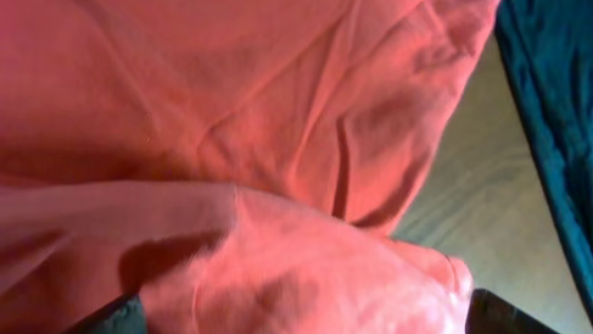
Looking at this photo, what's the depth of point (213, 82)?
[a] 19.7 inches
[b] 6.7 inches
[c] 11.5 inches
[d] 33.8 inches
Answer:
b
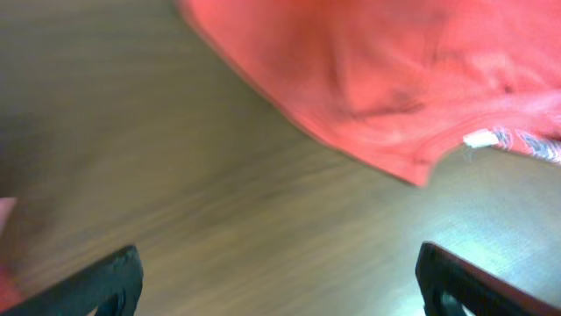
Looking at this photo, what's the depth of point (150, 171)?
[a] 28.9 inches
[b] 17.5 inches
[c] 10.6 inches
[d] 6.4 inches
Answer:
c
